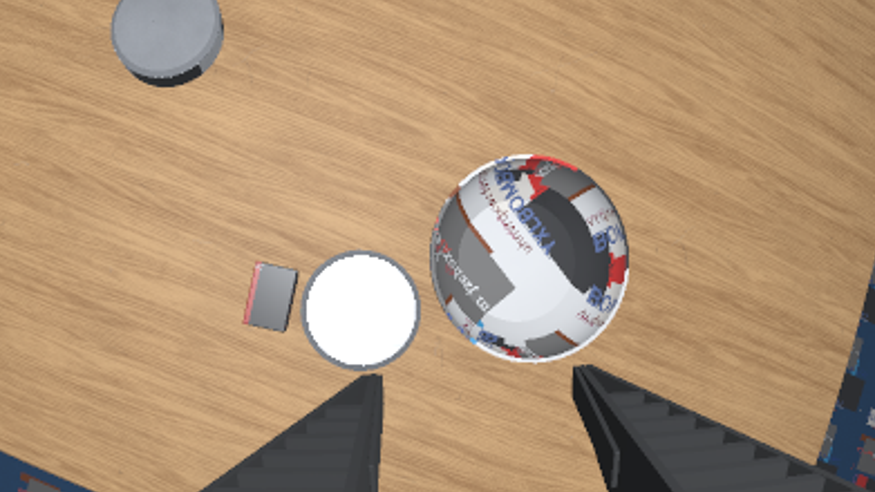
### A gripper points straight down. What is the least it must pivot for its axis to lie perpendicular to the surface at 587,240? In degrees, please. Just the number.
45

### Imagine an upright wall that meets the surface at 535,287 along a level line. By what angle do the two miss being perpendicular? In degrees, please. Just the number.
0

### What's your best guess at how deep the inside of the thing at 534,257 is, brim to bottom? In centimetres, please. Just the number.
4

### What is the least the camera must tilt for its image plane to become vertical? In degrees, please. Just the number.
79

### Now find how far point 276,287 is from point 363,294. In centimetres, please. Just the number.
6

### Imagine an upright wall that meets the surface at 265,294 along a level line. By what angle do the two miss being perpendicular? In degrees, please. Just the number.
0

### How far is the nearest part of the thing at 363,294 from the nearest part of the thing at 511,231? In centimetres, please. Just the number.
2

